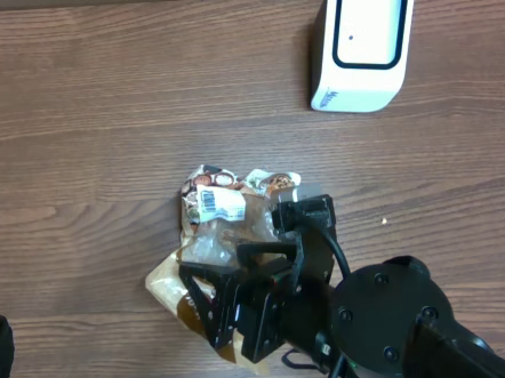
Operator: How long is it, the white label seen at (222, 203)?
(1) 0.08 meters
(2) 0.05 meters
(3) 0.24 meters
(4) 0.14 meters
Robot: 2
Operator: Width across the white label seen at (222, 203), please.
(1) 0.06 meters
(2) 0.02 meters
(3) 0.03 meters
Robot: 3
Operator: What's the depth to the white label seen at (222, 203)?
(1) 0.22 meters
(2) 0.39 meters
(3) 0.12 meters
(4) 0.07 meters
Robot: 2
